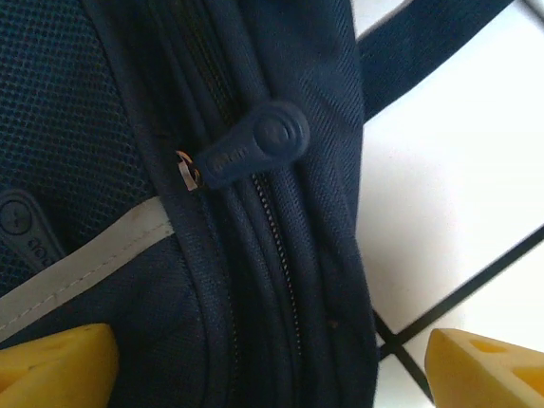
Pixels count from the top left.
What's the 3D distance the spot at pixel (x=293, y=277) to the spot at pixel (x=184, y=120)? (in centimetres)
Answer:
4.8 cm
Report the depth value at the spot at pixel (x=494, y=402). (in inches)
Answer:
2.7 in
